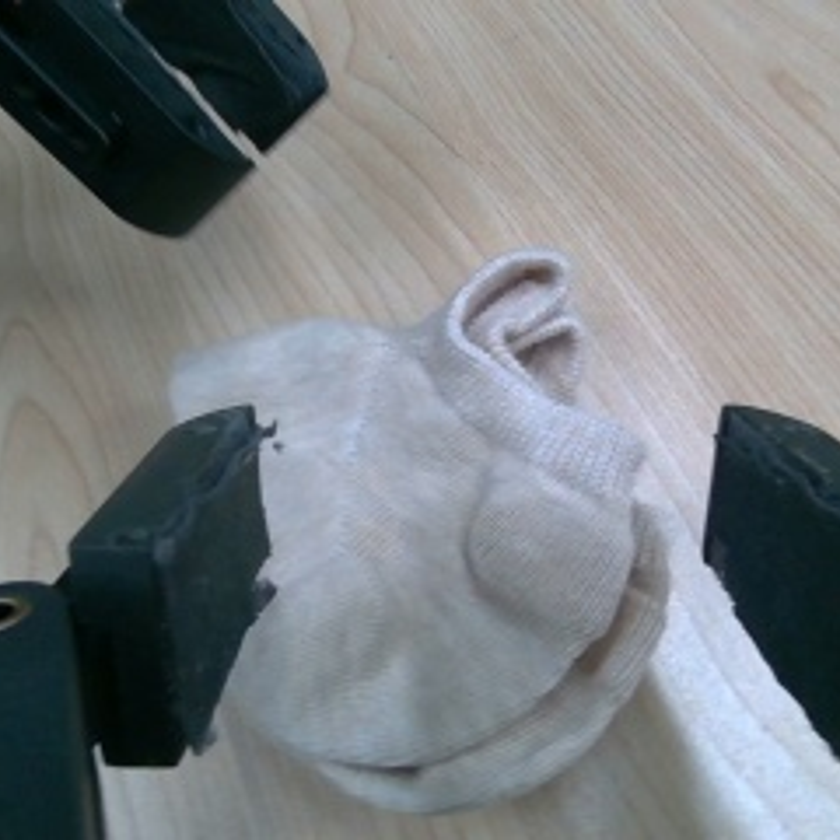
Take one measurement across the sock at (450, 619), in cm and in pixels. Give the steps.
Actual size ≈ 8.3 cm
Edge pixels: (358, 327), (506, 795)
Size in pixels = √((506 − 358)² + (795 − 327)²) = 491 px
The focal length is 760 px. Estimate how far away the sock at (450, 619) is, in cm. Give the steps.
Depth = focal length × actual size / size in pixels = 760 × 8.3 / 491 = 12.8 cm
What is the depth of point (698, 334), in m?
0.174
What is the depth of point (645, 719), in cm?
13.4
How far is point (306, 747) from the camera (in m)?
0.119
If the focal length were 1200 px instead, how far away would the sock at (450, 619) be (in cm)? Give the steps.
Depth = focal length × actual size / size in pixels = 1200 × 8.3 / 491 = 20.3 cm
